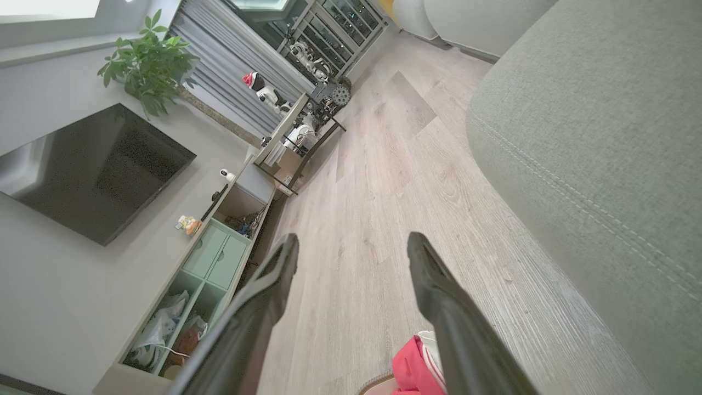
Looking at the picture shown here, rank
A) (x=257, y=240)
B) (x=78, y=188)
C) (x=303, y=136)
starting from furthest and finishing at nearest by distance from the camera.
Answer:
(x=303, y=136)
(x=257, y=240)
(x=78, y=188)

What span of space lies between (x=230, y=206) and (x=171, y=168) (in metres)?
0.54

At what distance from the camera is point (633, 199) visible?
18.2 centimetres

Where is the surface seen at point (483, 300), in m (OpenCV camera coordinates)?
(0.284, 0.222, 0.579)

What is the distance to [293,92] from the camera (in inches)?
137.23

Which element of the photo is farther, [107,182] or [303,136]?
[303,136]

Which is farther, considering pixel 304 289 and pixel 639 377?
pixel 304 289

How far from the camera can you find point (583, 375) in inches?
15.42

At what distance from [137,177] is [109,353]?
113.7cm

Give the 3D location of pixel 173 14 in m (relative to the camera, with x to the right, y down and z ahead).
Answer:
(-2.049, -2.106, 3.084)

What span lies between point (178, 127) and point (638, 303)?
315.2cm

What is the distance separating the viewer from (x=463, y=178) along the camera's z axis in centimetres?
85.4

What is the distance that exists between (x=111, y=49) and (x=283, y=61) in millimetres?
1740

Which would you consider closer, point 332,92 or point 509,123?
point 509,123

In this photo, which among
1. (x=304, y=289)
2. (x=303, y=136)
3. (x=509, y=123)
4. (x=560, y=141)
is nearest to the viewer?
(x=560, y=141)

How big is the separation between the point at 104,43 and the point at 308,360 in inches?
139.35

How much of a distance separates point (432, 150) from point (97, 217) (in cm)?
191.1

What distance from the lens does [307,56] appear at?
2987 millimetres

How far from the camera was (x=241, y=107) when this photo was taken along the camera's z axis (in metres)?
3.50

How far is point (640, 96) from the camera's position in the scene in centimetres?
20.1

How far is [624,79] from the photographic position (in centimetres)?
21.9

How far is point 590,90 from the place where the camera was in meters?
0.24

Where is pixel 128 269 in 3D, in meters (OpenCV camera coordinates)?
(-1.313, 0.430, 1.584)
